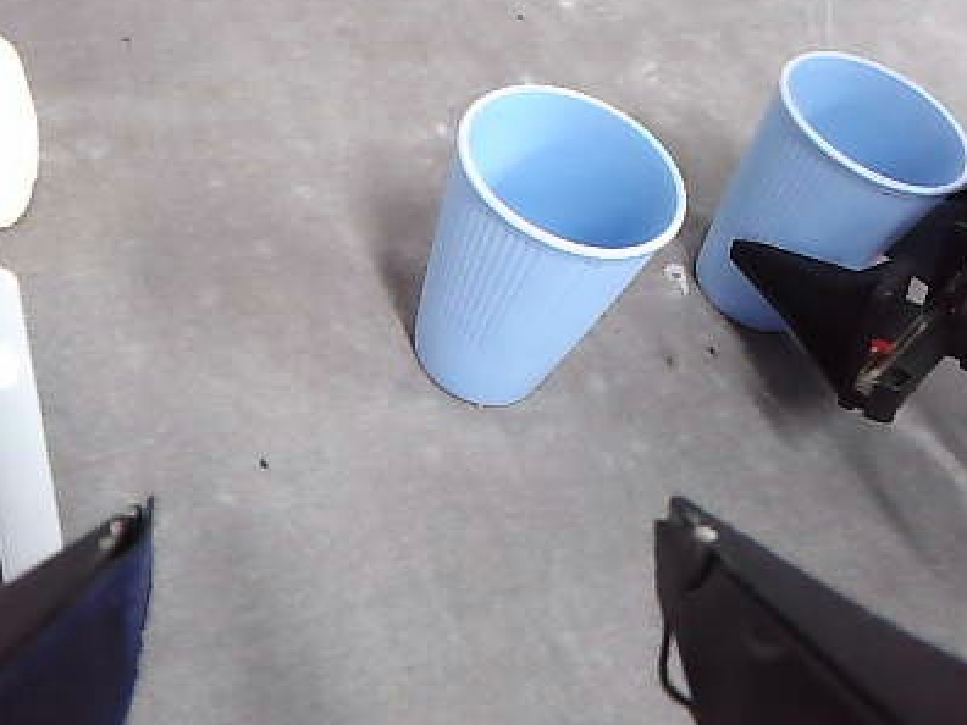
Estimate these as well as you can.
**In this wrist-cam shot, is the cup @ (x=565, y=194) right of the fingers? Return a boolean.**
true

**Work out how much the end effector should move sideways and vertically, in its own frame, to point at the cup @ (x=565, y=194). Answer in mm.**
60 to the right, 34 down

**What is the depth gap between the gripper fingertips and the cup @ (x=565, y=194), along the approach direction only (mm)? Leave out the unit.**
313

